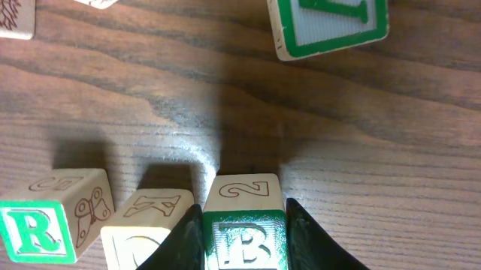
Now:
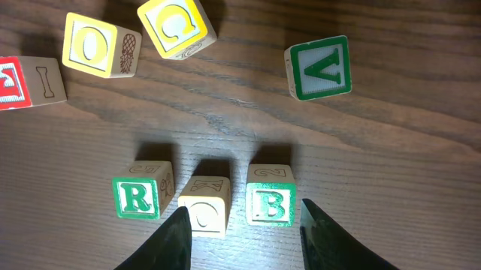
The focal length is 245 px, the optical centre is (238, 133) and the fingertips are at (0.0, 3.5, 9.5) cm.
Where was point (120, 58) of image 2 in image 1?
out of view
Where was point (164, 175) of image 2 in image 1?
[88, 192]
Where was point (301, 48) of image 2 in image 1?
out of view
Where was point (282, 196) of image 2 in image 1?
[264, 231]
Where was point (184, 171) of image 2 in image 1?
[125, 182]
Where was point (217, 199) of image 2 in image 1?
[163, 231]
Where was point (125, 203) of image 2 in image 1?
[18, 240]
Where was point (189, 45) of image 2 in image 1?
out of view
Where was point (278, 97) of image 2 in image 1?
[259, 64]
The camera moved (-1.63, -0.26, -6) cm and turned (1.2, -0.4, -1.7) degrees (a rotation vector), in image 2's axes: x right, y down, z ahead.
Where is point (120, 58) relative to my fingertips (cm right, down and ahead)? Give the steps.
Match in image 1: out of view, so can't triangulate
Depth ≈ 14.3 cm
Right of the camera = (x - centre x) · depth / focal length = (120 - 238) · 14.3 / 245 = -6.9 cm
Down from the camera = (y - centre y) · depth / focal length = (58 - 133) · 14.3 / 245 = -4.4 cm
Offset = (right, down, depth) - fingertips = (-6.9, -4.4, 14.3) - (0.0, 3.5, 9.5) = (-6.9, -7.9, 4.8) cm
If I closed now, would that point be between the fingertips? no
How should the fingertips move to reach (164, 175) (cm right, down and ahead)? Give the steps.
Match in image 1: (88, 192)
Lens distortion: small
With the camera's turn undone = (88, 192) rotated by (-1.2, 0.4, 1.7) degrees = (88, 193)
Shift in x = 88 - 164 = -76 px
Pixels from centre = 88 - 238 = -150 px
Depth = (focal length · move right - pixels from centre · move ahead) / shift = (245 · (-1.63) - (-150) · (-6)) / (-76) = (-399.35 - 900) / (-76) = -1299.35 / (-76) = 17.1 cm
Right of the camera = (x - centre x) · depth / focal length = (164 - 238) · 17.1 / 245 = -5.2 cm
Down from the camera = (y - centre y) · depth / focal length = (175 - 133) · 17.1 / 245 = 2.9 cm
Offset = (right, down, depth) - fingertips = (-5.2, 2.9, 17.1) - (0.0, 3.5, 9.5) = (-5.2, -0.6, 7.6) cm
If I closed now, would that point be between the fingertips? no
